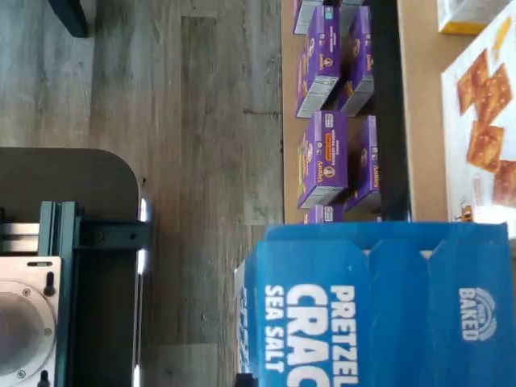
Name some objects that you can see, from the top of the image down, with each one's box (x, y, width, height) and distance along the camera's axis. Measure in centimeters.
white yellow box: [442, 2, 74, 236]; 31.7 cm
purple snack box: [296, 6, 44, 112]; 87.8 cm
purple snack box: [337, 6, 37, 110]; 94.5 cm
purple snack box: [298, 111, 50, 97]; 83.9 cm
purple snack box: [344, 116, 37, 104]; 89.2 cm
purple snack box: [304, 205, 40, 19]; 82.1 cm

